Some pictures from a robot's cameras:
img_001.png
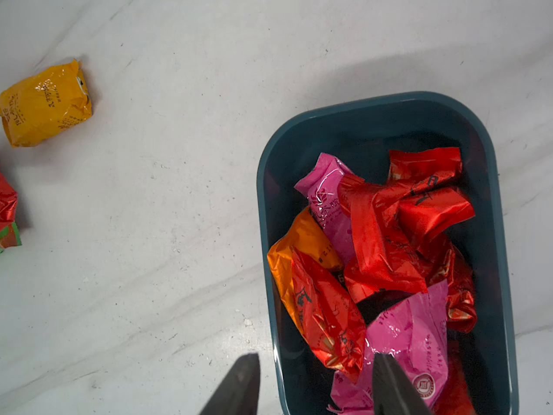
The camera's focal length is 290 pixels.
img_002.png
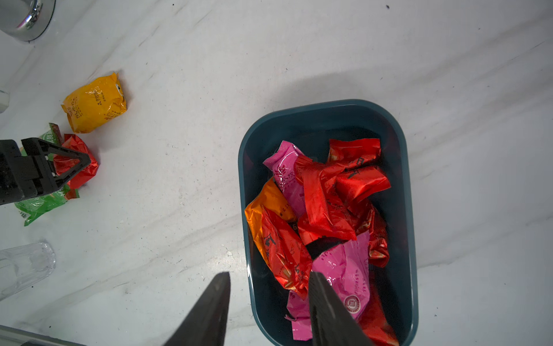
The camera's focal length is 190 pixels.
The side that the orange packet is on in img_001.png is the left.
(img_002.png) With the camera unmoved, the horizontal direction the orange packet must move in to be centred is right.
